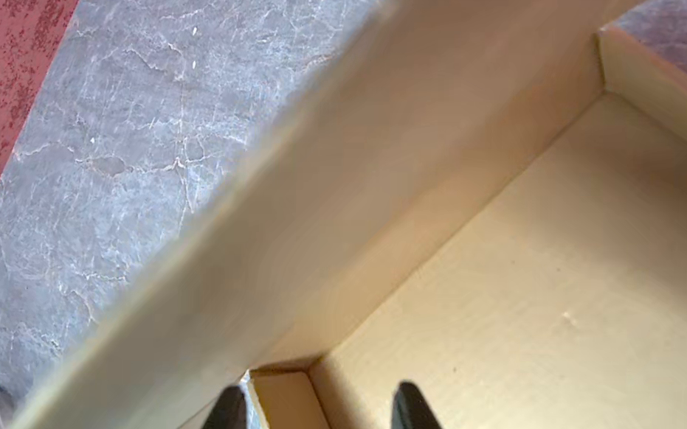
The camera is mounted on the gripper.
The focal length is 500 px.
1. what is distance of the point at 128,147 to the camera
Measure in m.
0.402m
2. Please report the distance between the lens and the point at 600,343. Measure in m.
0.201m
3. Tell me how far into the scene the point at 185,213 sits, measured from the camera. Measure in m.
0.346m
4. Give me the range from the camera to the point at 194,125. Measure in m.
0.357m
5. How far are the point at 128,147 and the point at 199,168 from each other? Measure in m.
0.099m
6. distance from camera to the point at 199,168? Measure in m.
0.345m
7. Distance of the point at 600,343 relative to the point at 156,179? Measure in m.
0.302m
